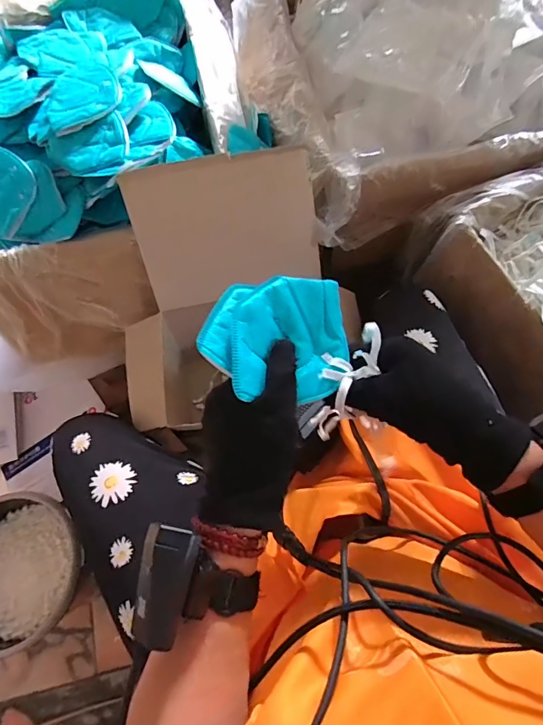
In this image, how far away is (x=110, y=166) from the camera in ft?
1.73

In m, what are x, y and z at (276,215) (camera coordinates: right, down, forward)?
(0.008, -0.216, 0.616)

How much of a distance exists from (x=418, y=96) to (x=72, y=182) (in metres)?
0.49

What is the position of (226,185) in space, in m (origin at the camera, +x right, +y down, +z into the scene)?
(-0.063, -0.250, 0.591)

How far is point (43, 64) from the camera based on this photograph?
684 millimetres

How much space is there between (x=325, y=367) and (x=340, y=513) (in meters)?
0.16

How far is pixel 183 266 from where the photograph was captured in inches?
24.84

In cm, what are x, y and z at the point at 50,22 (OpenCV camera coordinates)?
(-39.3, -60.4, 74.3)

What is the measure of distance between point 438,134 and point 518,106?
0.13 meters

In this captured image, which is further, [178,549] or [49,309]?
[49,309]

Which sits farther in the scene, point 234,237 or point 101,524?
point 234,237

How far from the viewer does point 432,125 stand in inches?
23.95

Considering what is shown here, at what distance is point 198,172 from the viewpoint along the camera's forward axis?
574 millimetres

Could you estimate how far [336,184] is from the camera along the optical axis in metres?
0.58

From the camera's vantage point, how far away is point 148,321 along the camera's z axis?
2.132 ft

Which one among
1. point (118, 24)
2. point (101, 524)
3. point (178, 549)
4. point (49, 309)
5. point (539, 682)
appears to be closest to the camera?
point (539, 682)

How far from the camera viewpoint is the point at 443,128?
1.982 ft

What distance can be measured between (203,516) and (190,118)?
0.70 m

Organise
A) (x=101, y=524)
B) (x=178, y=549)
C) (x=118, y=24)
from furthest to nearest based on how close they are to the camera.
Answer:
1. (x=118, y=24)
2. (x=101, y=524)
3. (x=178, y=549)

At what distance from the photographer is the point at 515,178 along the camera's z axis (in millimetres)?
574

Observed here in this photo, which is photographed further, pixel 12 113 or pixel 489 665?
pixel 12 113

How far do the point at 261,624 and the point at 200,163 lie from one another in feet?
1.79

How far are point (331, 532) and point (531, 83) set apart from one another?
2.250 feet
